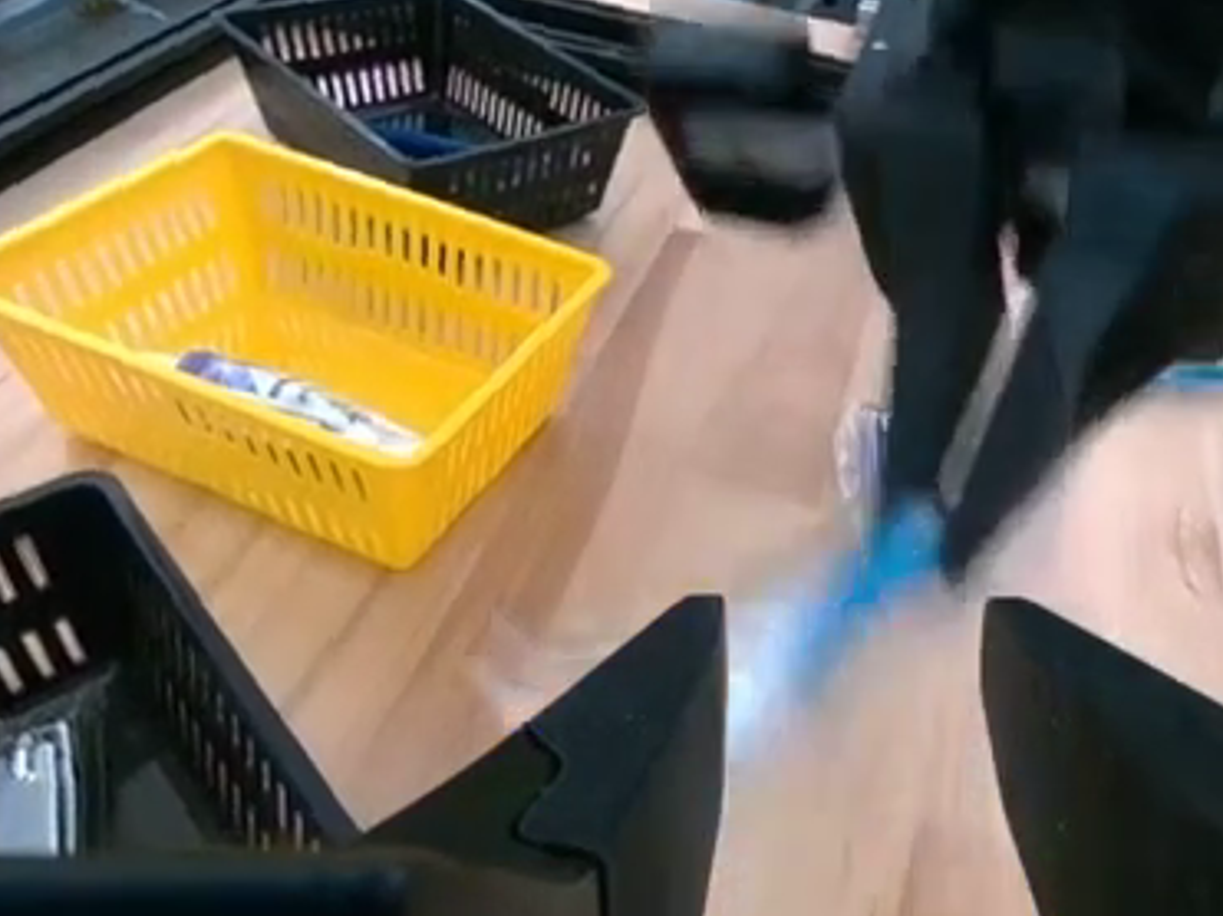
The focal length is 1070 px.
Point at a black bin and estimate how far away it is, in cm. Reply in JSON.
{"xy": [407, 84], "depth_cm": 50.9}
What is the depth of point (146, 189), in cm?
33.6
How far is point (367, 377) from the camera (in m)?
0.364
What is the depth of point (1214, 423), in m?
0.422
